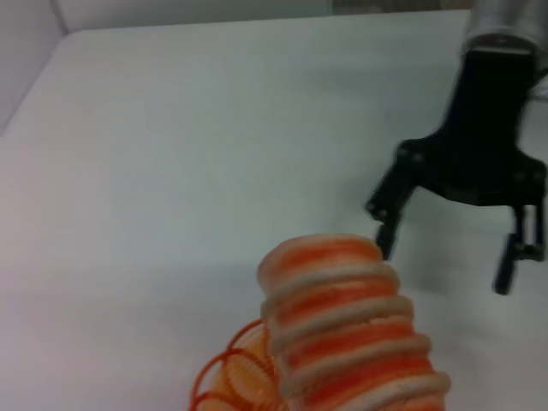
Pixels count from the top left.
In camera coordinates, the point at <76, 390> has a depth of 348 millimetres.
In camera coordinates, the point at <493, 55> has a depth of 303 millimetres.
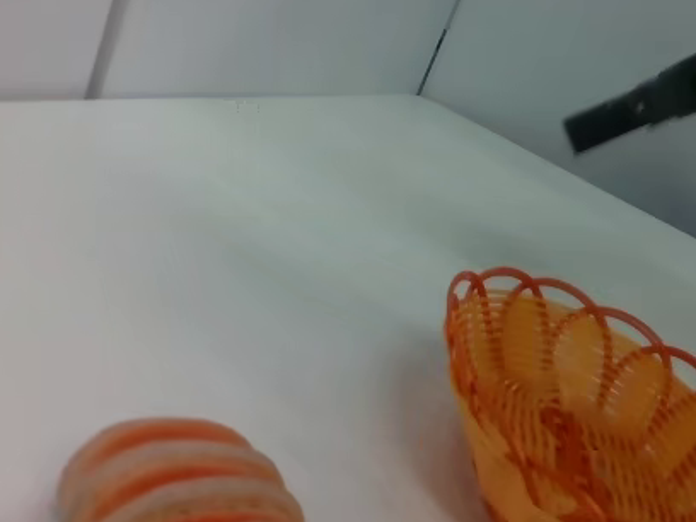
In camera coordinates, the point at <679, 14> has a depth of 808 millimetres.
In camera coordinates, the point at <556, 99> has a depth of 869 millimetres.
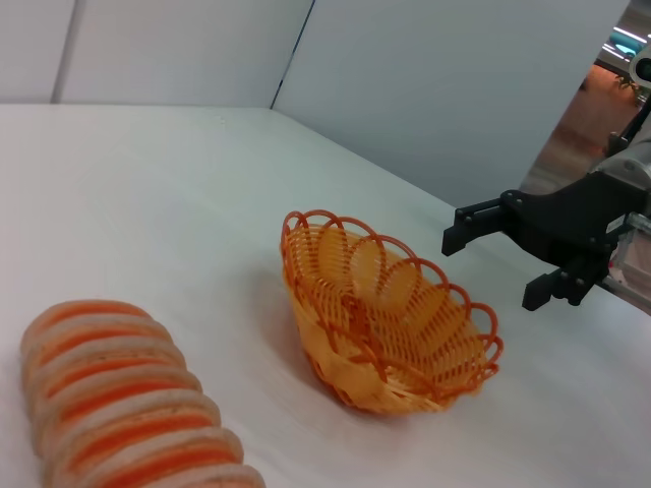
In camera coordinates, the point at <160, 392> has a depth of 211 millimetres.
In camera coordinates, the point at <454, 450> has a depth of 326 millimetres.
